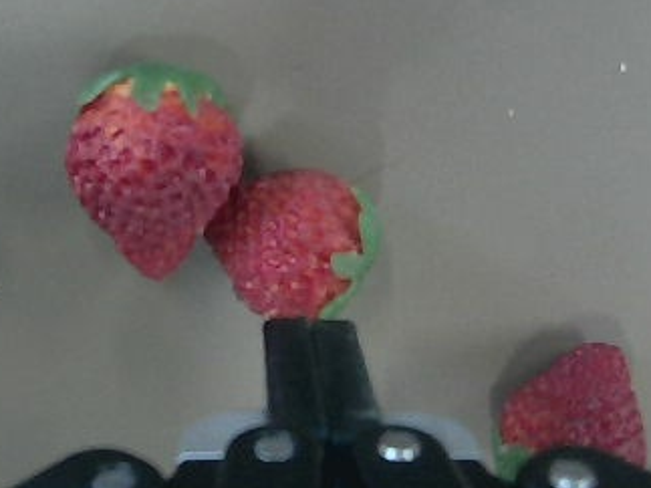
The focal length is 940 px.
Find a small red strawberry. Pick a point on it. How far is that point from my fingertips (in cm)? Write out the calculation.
Where the fingertips would meet: at (311, 381), depth ≈ 15.9 cm
Small red strawberry: at (154, 150), depth ≈ 16.9 cm
Forward = object depth − fingertip depth = 16.9 − 15.9 = 1.0 cm
Right of the fingertips ≈ -2.7 cm
Down from the fingertips ≈ -3.9 cm
Total distance = √(forward² + right² + down²) = √(1.0² + (-2.7)² + (-3.9)²) = 4.8 cm
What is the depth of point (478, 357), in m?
0.22
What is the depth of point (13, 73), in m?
0.18
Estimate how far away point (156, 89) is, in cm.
17.5
